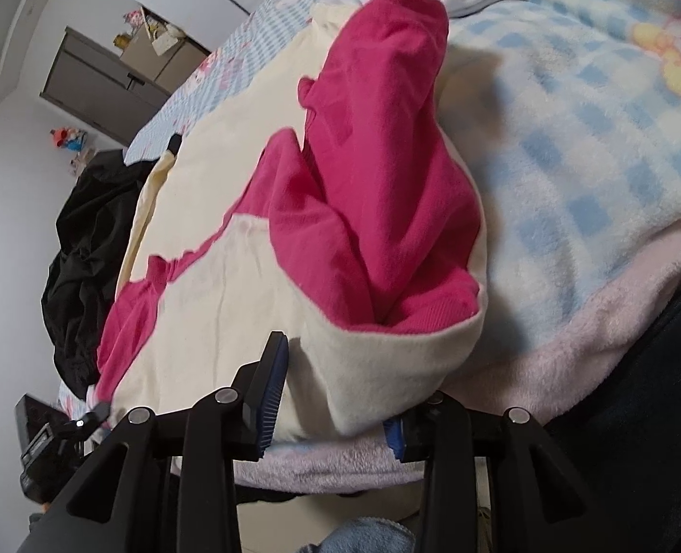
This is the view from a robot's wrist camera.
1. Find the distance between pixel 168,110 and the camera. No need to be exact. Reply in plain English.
I'd estimate 101 centimeters.
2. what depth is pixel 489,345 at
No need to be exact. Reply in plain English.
Depth: 9 centimeters.
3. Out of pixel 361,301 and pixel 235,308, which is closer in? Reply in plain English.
Going with pixel 361,301.
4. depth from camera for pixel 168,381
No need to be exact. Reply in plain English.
Close to 19 centimeters.
